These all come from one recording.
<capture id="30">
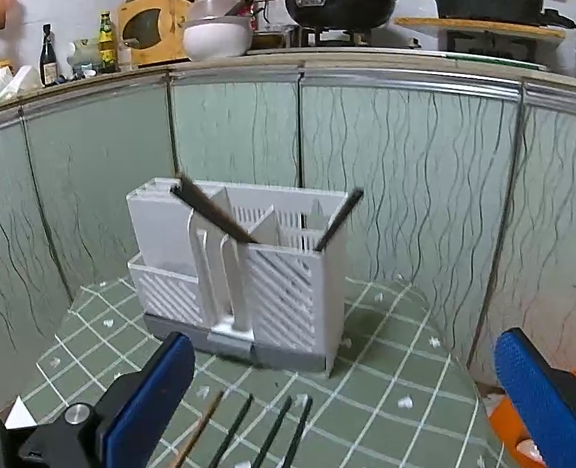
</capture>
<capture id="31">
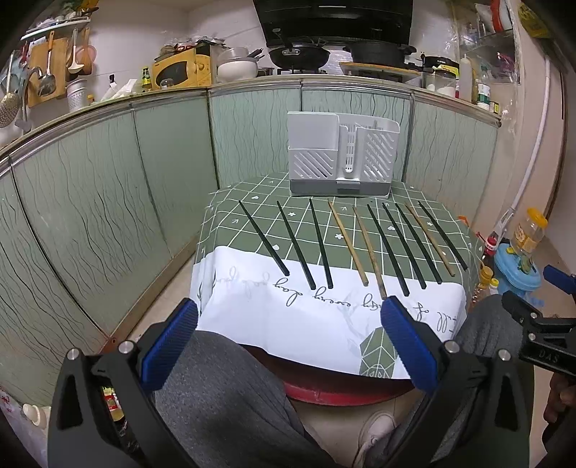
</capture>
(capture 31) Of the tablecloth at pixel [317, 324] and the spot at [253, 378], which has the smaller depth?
Going with the spot at [253, 378].
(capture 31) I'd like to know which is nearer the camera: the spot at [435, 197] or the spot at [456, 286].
That would be the spot at [456, 286].
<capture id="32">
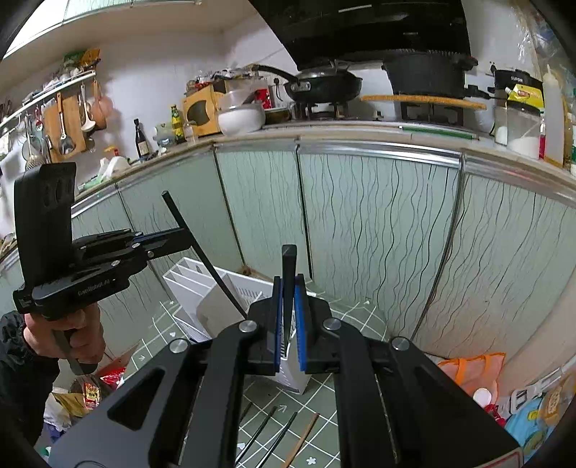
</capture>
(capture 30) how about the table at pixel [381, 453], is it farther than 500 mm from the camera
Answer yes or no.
no
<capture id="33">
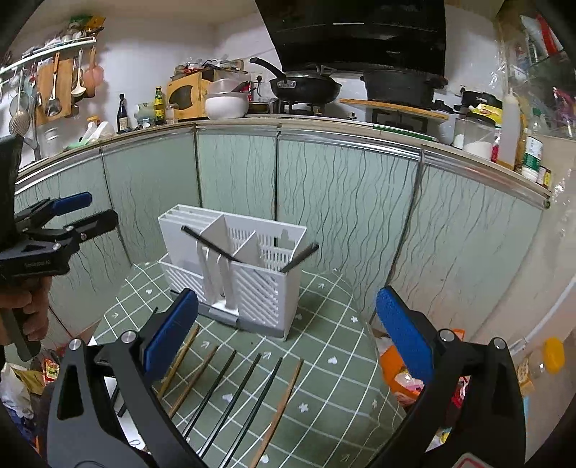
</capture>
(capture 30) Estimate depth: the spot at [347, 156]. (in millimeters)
It's about 751 mm away.
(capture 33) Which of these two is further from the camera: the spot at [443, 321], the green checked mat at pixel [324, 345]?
The spot at [443, 321] is further.
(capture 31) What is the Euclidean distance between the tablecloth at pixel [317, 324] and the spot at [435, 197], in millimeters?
Somewhere around 897 mm.
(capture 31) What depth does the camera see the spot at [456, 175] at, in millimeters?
Somewhere near 726 mm.
